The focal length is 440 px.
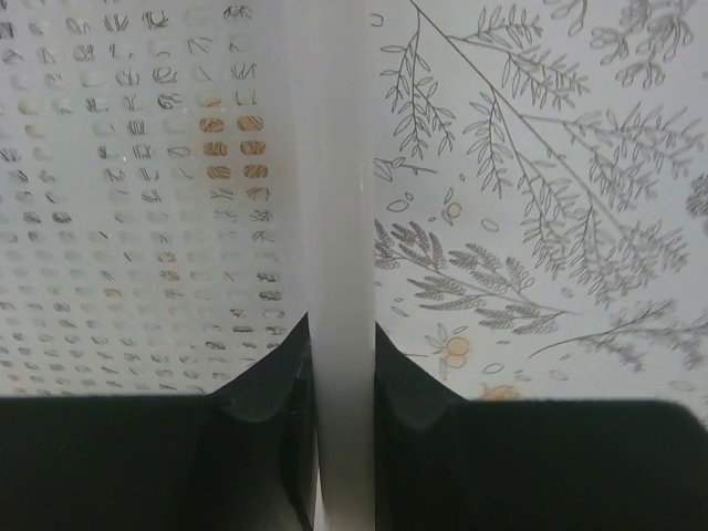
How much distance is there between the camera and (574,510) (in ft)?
0.094

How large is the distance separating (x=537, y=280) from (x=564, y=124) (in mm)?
65

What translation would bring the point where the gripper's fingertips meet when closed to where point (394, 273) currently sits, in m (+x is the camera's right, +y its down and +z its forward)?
(0.023, -0.016, 0.047)

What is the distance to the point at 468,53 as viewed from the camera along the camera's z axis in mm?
158

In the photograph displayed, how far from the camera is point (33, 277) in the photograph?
0.221 meters

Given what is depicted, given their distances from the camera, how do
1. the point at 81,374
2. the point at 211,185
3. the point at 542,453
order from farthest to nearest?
the point at 81,374
the point at 211,185
the point at 542,453

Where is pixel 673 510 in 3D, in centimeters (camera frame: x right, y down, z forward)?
(2.2, 1.6, 2.9)

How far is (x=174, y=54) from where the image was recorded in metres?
0.170

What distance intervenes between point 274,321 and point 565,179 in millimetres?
143

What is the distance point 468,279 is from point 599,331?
6.5cm

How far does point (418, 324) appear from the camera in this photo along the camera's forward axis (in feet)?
0.674

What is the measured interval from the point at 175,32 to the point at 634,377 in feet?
0.822

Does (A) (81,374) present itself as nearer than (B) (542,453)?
No

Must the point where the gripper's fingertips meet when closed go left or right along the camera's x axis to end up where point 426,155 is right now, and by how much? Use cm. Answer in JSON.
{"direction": "right", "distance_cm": 3.4}

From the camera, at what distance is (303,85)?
0.169 meters

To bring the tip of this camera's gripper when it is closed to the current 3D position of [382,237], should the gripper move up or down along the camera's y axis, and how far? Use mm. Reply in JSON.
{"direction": "up", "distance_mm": 32}

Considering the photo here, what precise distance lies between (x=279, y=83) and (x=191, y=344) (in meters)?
0.137

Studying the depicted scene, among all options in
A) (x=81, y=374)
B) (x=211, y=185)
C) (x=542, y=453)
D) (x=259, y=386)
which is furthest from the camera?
(x=81, y=374)

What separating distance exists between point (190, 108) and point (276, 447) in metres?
0.164

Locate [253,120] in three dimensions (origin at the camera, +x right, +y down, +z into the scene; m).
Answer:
(-0.037, -0.061, 0.176)

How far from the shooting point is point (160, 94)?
0.177 metres

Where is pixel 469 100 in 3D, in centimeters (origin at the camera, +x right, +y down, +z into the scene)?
(4.7, -6.4, 16.4)

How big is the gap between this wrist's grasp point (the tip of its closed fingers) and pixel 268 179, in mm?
74

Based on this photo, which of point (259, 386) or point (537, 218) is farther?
point (537, 218)

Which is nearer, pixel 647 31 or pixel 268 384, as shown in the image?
pixel 268 384

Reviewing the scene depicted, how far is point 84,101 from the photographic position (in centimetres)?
18.1

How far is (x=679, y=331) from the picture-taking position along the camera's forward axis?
19.0 centimetres
